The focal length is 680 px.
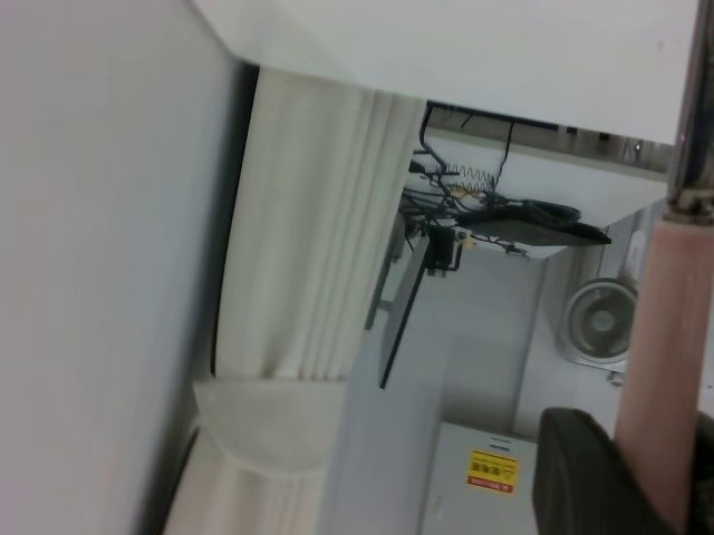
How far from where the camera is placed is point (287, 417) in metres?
0.792

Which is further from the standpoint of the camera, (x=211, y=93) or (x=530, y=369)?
(x=530, y=369)

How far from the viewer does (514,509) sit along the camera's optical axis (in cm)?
259.3

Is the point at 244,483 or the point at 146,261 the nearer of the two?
the point at 146,261

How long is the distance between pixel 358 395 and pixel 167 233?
2.163 metres

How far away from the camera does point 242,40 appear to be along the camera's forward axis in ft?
2.249

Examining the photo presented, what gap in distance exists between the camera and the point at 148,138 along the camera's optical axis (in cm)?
60.3

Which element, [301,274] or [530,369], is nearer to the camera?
[301,274]

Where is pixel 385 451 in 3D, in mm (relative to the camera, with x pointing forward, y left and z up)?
(2736, -139, -721)

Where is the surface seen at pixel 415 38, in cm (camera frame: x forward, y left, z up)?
(57.0, -5.4, 19.7)

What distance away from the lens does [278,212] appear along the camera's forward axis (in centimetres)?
75.4

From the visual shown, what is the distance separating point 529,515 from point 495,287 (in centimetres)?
87.2

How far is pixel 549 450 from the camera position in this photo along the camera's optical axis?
114 mm

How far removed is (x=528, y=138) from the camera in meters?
1.087

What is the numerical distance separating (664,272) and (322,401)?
725mm

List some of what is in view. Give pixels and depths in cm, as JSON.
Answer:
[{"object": "pink handle", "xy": [661, 357], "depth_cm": 10.7}]

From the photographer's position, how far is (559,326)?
2601 mm

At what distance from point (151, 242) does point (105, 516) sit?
282 millimetres
